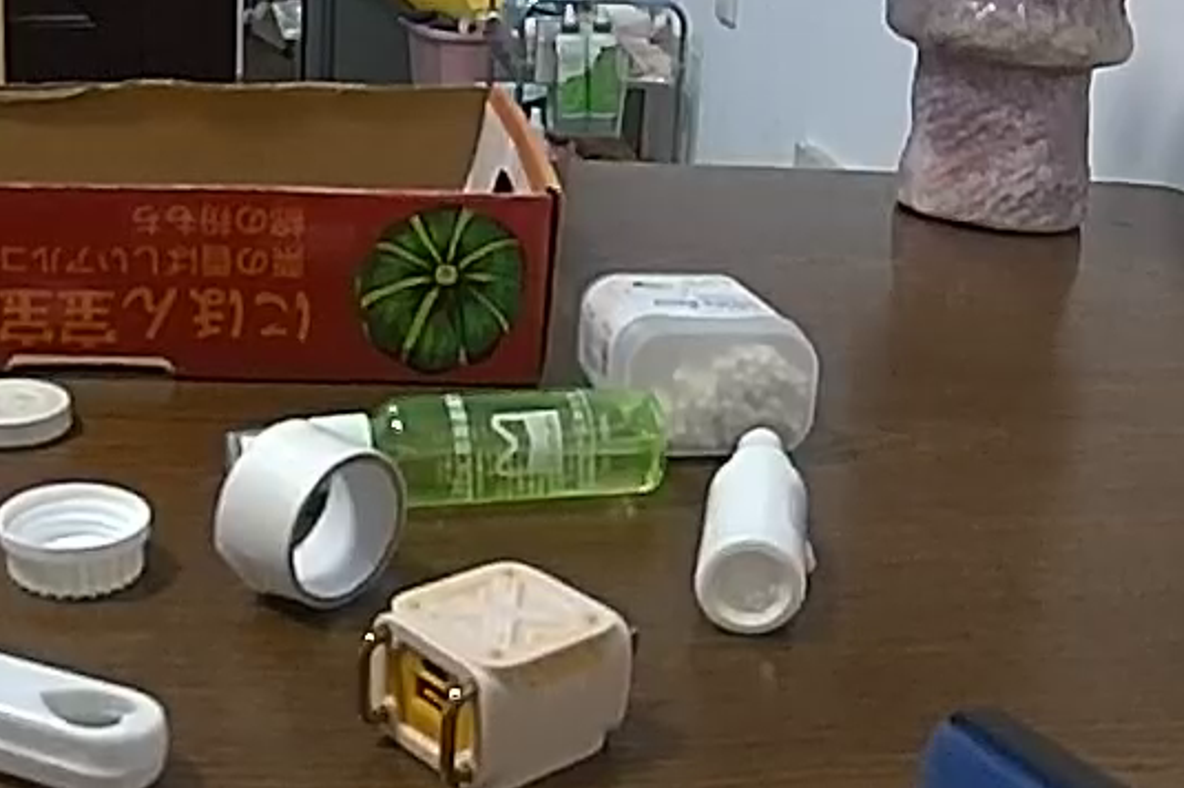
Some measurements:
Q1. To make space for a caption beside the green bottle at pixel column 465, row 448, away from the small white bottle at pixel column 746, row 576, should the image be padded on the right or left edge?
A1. left

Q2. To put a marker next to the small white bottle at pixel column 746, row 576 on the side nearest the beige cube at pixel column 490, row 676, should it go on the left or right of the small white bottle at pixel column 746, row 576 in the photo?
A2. left

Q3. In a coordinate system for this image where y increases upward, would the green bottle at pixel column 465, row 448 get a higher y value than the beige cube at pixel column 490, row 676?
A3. yes

